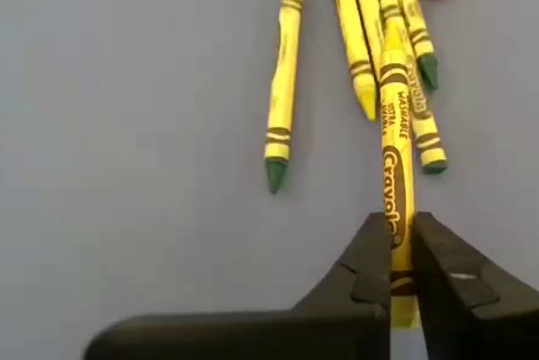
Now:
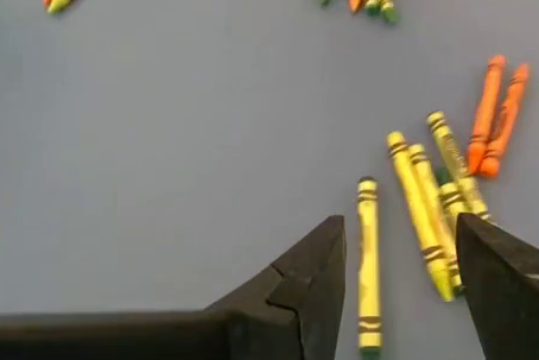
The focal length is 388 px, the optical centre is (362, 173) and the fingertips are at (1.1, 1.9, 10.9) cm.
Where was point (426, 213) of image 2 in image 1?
[360, 25]
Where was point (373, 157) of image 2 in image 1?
out of view
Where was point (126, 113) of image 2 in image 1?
out of view
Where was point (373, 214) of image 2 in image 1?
[295, 23]
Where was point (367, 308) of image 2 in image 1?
[276, 120]
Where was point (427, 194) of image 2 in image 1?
[364, 6]
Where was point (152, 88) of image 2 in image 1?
out of view
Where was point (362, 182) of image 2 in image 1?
out of view
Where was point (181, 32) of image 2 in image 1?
out of view
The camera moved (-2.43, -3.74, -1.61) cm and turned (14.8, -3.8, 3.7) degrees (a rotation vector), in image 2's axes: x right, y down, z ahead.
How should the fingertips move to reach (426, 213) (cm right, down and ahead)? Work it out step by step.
Match in image 1: (360, 25)
Lens distortion: small
With the camera's turn undone = (360, 25) rotated by (-14.8, 3.8, -3.7) degrees = (379, 131)
Parallax in y = 131 - 213 = -82 px
Pixels from centre = 131 - 173 = -42 px
Depth = (focal length * move down - pixels from centre * move ahead) / parallax = (388 * (-3.74) - (-42) * (-1.61)) / (-82) = (-1451.12 - 67.62) / (-82) = -1518.74 / (-82) = 18.5 cm
Right of the camera = (x - centre x) * depth / focal length = (426 - 362) * 18.5 / 388 = 3.1 cm
Down from the camera = (y - centre y) * depth / focal length = (213 - 173) * 18.5 / 388 = 1.9 cm
Offset = (right, down, depth) - fingertips = (3.1, 1.9, 18.5) - (1.1, 1.9, 10.9) = (2.0, 0.0, 7.6) cm
Would the fingertips close on that exact spot? no
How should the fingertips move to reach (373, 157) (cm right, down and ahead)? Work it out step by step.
Match in image 1: out of view, so can't triangulate
Estimated depth ≈ 21.1 cm
Right of the camera = (x - centre x) * depth / focal length = (373 - 362) * 21.1 / 388 = 0.6 cm
Down from the camera = (y - centre y) * depth / focal length = (157 - 173) * 21.1 / 388 = -0.9 cm
Offset = (right, down, depth) - fingertips = (0.6, -0.9, 21.1) - (1.1, 1.9, 10.9) = (-0.5, -2.8, 10.2) cm
Would the fingertips close on that exact spot? no
